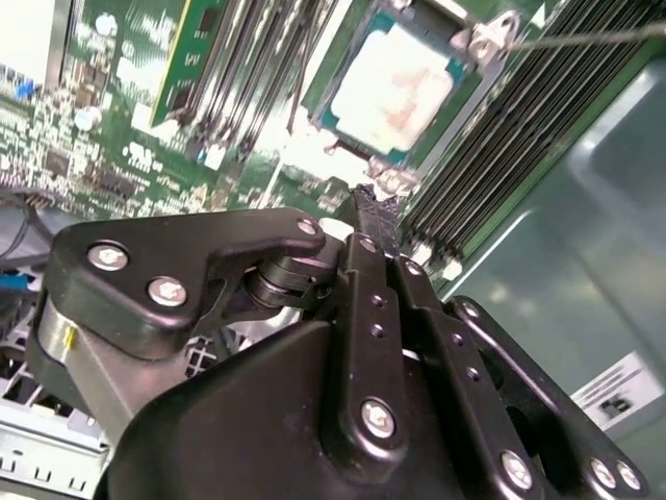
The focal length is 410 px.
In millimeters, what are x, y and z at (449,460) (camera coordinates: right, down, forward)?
(20, 37, 71)

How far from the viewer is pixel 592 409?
0.137 m

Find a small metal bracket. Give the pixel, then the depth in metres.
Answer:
(483, 36), 0.170 metres

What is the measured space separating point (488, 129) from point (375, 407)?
167mm

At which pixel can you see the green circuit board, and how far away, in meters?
(125,156), 0.210 meters

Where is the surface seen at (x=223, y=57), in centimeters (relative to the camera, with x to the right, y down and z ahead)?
(-4.7, -8.2, 17.7)

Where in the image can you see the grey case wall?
(584, 219)

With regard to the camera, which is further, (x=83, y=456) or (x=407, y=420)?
(x=83, y=456)

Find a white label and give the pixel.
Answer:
(615, 385)

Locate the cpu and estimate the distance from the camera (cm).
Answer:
[400,84], 17.8 cm

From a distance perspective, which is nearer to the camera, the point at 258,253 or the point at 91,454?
the point at 258,253

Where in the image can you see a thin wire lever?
[584,39]

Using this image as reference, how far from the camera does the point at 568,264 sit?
6.83 inches

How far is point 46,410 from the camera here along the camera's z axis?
0.209 meters

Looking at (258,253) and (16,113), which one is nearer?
(258,253)

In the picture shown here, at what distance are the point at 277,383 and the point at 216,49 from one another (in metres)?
0.156

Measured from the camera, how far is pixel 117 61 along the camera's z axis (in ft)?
0.603

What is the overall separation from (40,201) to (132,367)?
0.202m

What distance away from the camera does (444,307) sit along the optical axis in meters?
0.122

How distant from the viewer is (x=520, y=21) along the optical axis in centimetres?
16.9

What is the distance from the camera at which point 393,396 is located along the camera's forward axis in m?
0.068

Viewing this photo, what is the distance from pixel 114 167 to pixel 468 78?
179 mm

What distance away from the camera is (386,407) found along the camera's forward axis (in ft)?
0.214
